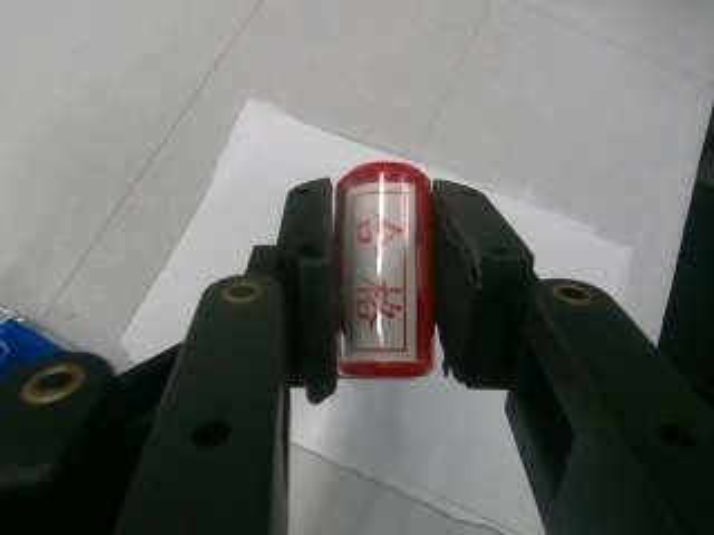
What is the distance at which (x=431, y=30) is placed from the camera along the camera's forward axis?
21.4cm

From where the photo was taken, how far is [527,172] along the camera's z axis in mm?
195

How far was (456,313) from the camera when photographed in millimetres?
93

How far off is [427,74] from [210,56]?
0.299 feet

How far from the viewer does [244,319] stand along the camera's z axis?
0.239 feet

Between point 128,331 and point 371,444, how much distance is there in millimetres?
90

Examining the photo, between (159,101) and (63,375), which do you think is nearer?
(63,375)

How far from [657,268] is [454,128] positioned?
95 millimetres

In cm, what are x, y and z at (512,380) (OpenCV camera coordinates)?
(2.8, 2.0, 8.8)

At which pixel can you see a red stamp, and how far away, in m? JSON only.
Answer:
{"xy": [384, 273], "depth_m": 0.104}

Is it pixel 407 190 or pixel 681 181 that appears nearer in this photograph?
pixel 407 190

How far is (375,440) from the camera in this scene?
158mm

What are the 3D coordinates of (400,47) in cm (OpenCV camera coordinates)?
(1.9, -9.5, 21.0)

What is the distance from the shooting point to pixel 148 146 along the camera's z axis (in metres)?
0.185

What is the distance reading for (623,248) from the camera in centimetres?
18.7

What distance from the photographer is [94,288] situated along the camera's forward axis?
0.547 feet

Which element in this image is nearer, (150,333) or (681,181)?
(150,333)

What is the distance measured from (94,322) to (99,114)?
84mm

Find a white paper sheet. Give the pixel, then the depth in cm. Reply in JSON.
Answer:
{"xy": [572, 255], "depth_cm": 18.4}
